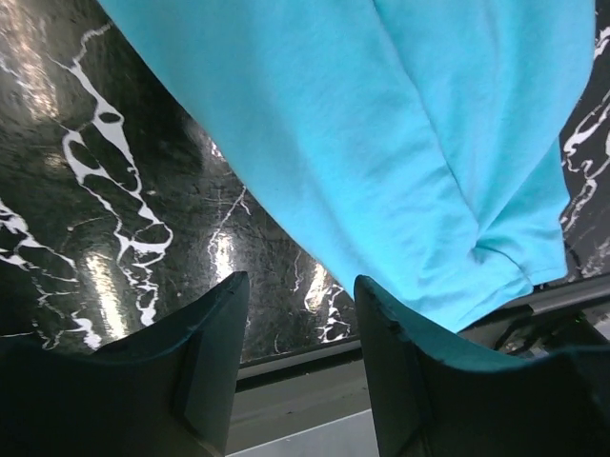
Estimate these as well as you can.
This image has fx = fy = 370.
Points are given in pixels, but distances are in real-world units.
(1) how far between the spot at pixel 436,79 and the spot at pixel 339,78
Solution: 5.0 centimeters or so.
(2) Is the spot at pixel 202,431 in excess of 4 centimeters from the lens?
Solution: Yes.
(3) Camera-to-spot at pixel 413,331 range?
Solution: 8.5 centimeters or so.
